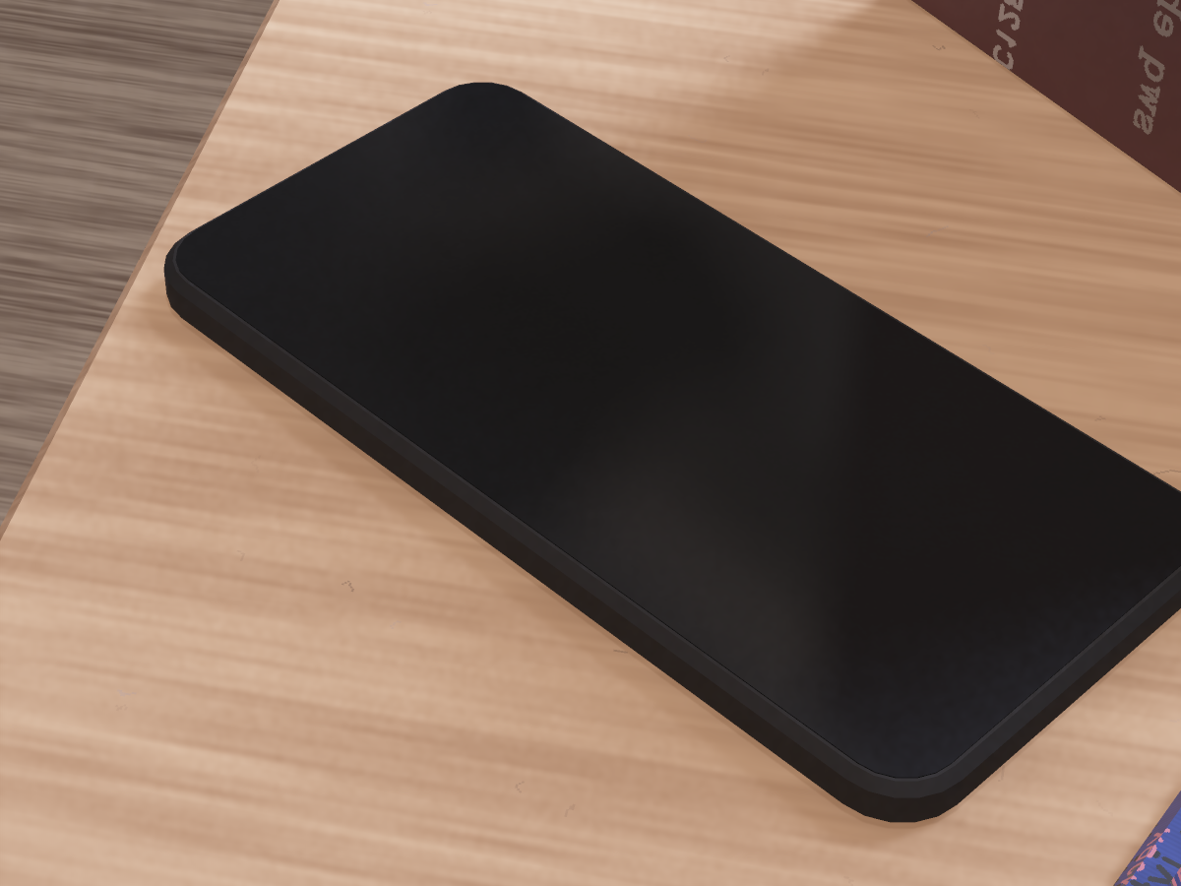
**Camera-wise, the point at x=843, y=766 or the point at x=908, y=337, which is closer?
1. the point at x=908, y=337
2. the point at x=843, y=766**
2

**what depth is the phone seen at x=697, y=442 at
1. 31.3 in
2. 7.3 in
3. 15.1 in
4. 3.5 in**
3

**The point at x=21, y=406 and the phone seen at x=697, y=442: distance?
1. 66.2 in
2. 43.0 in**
2

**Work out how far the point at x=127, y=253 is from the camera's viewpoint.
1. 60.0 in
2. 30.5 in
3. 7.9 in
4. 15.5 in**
1

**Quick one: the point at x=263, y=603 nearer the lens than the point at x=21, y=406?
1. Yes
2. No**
1

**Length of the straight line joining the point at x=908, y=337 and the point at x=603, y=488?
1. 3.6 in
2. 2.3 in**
2

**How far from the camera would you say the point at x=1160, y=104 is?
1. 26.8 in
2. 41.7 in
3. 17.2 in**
3

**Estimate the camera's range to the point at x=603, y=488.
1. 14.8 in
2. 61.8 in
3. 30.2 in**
1

